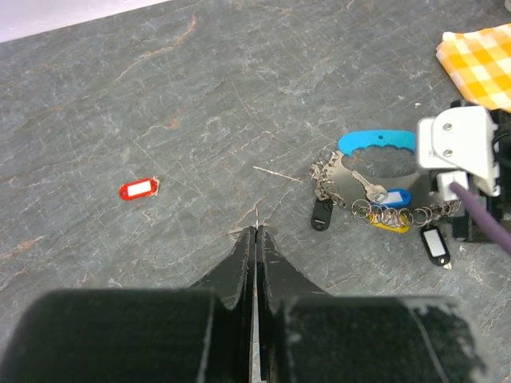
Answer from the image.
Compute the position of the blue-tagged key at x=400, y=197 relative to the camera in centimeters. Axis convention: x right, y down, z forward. (17.3, 0.6, 38.4)
